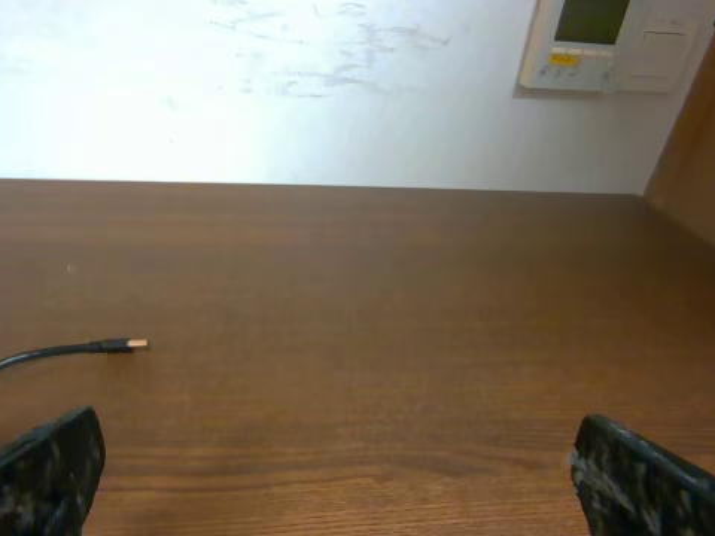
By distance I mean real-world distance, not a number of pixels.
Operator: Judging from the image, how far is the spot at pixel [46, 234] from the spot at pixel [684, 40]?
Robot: 75.4 cm.
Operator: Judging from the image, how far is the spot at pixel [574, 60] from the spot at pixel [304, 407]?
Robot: 51.8 cm.
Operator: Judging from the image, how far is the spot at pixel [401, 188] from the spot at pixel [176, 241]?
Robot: 30.9 cm.
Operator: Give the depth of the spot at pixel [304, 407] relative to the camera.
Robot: 31.9 cm.
